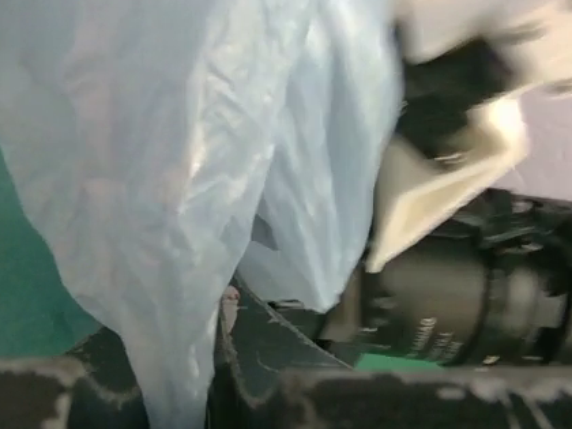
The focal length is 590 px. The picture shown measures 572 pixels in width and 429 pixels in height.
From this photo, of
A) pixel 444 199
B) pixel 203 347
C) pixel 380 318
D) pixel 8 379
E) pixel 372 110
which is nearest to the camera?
pixel 8 379

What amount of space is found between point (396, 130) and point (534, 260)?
7.7 centimetres

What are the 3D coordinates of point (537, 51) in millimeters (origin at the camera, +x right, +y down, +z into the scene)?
(38, -25, 94)

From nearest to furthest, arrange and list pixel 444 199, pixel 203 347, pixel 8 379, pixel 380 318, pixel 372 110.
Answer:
pixel 8 379
pixel 203 347
pixel 372 110
pixel 444 199
pixel 380 318

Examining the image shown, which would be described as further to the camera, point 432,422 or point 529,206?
point 529,206

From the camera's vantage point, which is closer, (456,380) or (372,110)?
(456,380)

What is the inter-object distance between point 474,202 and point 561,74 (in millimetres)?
80

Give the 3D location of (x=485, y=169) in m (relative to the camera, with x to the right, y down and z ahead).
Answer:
(0.038, -0.009, 0.121)

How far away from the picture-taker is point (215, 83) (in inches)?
3.23

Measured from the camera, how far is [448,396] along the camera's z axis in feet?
0.11

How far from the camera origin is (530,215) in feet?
0.58

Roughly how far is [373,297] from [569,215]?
0.211 ft

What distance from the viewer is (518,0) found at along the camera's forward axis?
8.8 cm

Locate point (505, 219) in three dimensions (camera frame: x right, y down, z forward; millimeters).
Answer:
(60, 1, 174)

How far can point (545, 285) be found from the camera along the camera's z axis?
17.1 centimetres

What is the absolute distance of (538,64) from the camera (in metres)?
0.10

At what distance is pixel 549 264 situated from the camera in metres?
0.17

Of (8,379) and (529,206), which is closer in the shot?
(8,379)

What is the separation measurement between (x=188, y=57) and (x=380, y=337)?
0.349ft

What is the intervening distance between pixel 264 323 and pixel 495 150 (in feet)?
0.19

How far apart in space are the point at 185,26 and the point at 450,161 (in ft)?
0.21

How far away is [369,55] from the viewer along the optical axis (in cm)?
10.0

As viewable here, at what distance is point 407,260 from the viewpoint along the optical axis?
161 millimetres
